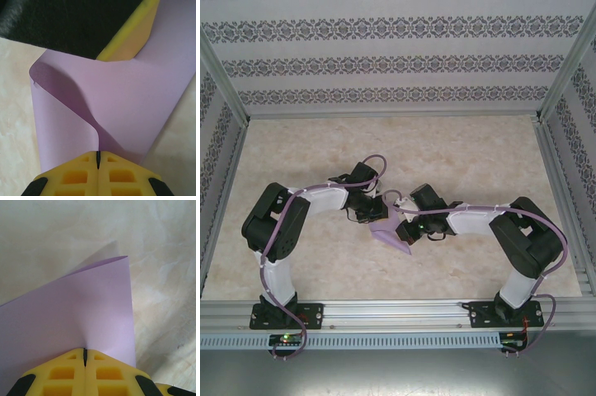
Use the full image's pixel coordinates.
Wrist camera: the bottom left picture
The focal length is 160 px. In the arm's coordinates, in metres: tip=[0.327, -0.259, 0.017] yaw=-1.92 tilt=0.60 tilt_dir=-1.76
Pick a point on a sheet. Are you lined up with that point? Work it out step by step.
Sheet: at (58, 314)
Where the gripper would land, going straight down: (83, 355)
Error right in the image ~ -0.015 m
Error up in the image ~ 0.032 m
Image right, in the arm's axes = (cos(yaw), sin(yaw)) = (cos(-1.92), sin(-1.92)) = (-0.342, -0.940)
Image up, in the arm's axes = (-sin(yaw), cos(yaw)) = (0.940, -0.342)
Move = error right * image right + error up * image up = -0.015 * (-0.342, -0.940) + 0.032 * (0.940, -0.342) = (0.035, 0.003) m
Target = tip + move = (0.327, -0.259) + (0.035, 0.003) = (0.362, -0.256) m
Length of the move = sqrt(0.035**2 + 0.003**2) = 0.035 m
Lined up (within 0.02 m)? 0.035 >= 0.02, so no
